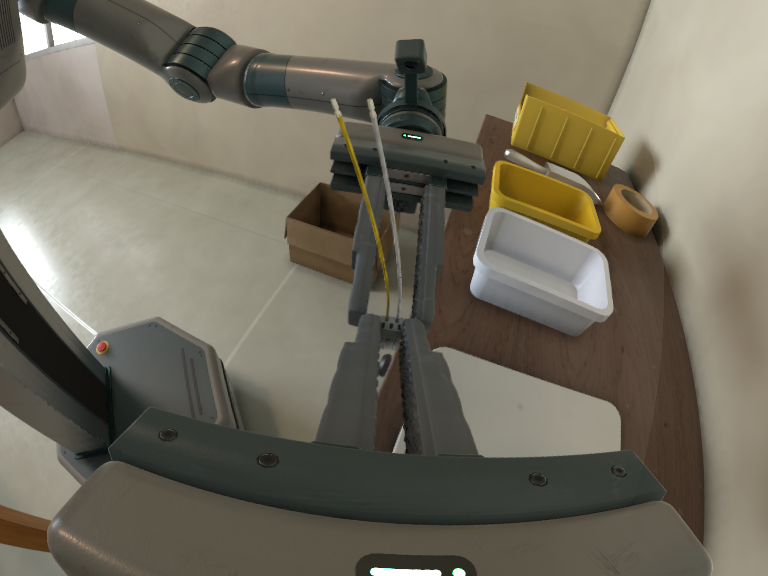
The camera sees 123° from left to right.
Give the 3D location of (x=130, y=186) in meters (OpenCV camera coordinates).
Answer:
(-1.540, -0.617, 1.726)

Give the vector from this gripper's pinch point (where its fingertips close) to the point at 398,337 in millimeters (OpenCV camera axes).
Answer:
(5, 1, 0)

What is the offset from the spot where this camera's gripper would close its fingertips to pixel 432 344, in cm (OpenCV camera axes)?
(4.5, 2.9, 14.6)

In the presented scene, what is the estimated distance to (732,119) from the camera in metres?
0.345

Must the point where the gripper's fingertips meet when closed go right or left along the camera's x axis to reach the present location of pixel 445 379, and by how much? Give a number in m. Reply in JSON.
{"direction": "right", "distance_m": 0.021}

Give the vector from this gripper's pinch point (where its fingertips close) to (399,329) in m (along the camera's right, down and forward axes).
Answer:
(0.005, -0.004, -0.004)

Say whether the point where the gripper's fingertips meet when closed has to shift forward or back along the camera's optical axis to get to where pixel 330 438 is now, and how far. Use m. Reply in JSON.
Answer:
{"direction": "back", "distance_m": 0.116}

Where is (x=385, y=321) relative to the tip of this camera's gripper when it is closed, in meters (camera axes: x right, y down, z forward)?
(-0.003, -0.009, -0.003)

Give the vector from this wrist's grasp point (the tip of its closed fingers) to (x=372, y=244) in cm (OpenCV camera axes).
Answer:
(-1.1, -5.7, 3.6)

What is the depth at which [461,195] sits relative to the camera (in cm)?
31.1

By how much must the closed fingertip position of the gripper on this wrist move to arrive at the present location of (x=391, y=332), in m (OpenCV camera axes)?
(0.001, -0.002, -0.005)

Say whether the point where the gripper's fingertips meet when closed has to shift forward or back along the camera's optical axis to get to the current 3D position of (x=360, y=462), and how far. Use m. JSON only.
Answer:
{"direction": "back", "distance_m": 0.137}

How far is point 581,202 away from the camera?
507mm

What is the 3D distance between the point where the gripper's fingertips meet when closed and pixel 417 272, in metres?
0.059

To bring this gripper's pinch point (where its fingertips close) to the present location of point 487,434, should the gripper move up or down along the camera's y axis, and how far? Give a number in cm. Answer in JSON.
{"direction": "down", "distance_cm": 9.7}

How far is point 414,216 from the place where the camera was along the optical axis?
1.646m

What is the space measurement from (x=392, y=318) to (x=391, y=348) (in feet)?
0.094

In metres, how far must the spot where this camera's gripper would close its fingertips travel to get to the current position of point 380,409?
0.123
